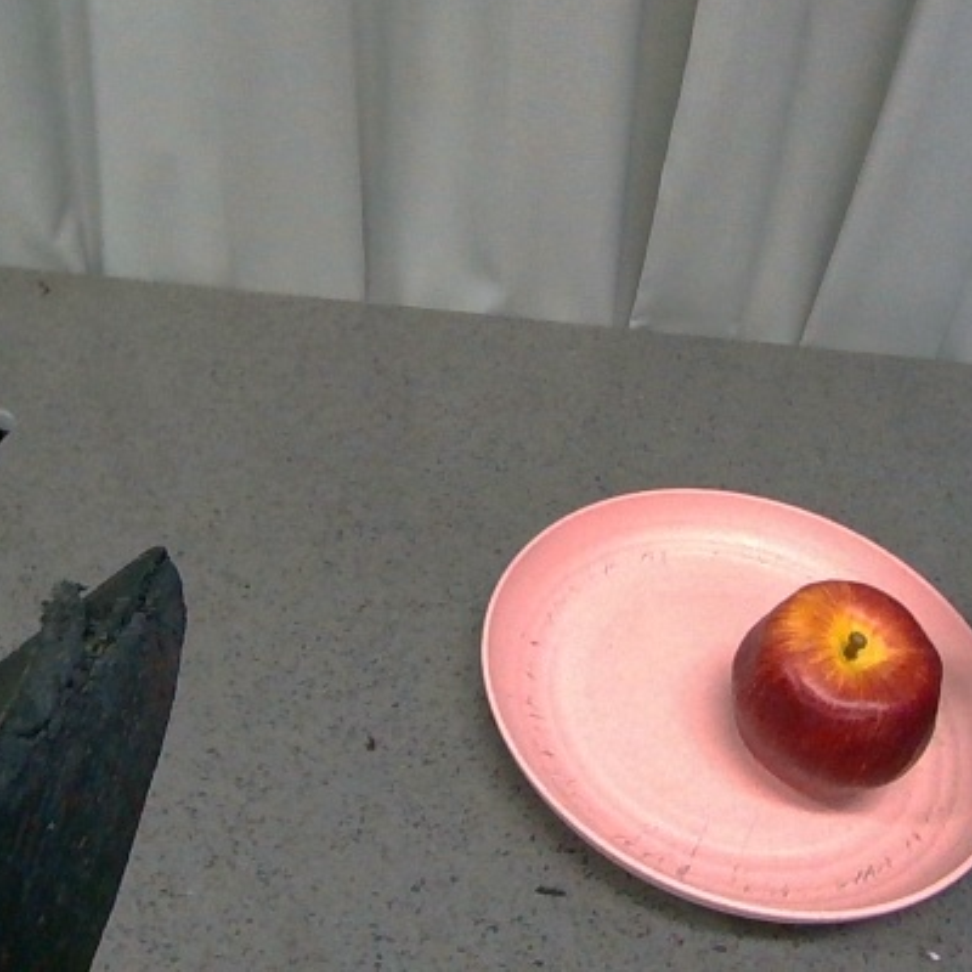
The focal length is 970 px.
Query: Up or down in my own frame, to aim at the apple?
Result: Needs to go down.
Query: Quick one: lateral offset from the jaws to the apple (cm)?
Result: Around 12.2 cm right.
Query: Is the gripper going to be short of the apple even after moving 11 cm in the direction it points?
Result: Yes
